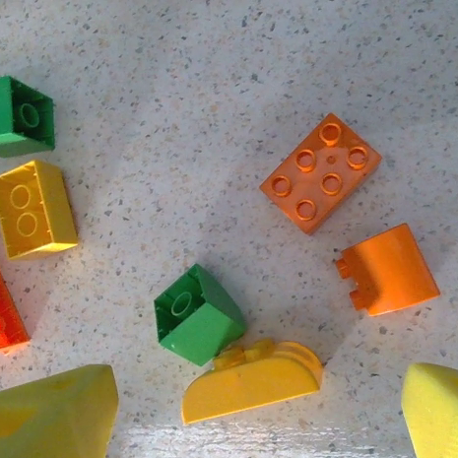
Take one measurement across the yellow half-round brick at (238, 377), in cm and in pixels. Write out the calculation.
Actual size ~ 6.4 cm
Edge pixels: (186, 390), (319, 359)
Size in pixels = sqrt((319 - 186)**2 + (390 - 359)**2) = 137 px
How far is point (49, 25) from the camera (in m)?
0.23
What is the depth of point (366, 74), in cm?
19.0
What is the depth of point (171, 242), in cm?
21.1
